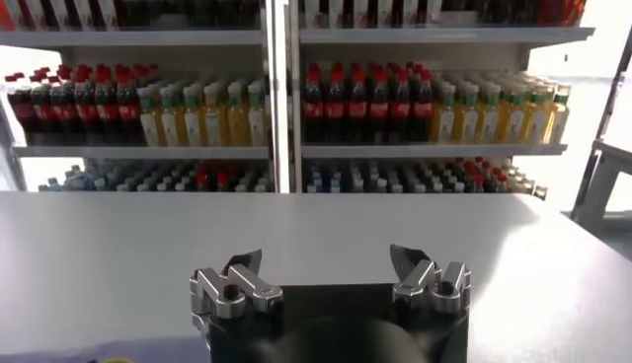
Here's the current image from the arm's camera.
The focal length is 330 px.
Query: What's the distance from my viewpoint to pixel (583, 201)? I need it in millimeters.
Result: Depth: 1009 millimeters.
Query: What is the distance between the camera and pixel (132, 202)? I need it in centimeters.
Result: Pixel (132, 202) sits about 54.9 centimeters away.
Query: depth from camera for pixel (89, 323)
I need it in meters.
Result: 0.310 meters.
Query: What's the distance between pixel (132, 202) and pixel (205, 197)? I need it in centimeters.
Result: roughly 12.0 centimeters
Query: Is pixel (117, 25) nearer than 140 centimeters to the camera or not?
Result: Yes
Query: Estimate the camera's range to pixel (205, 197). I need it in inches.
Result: Maybe 22.2 inches.
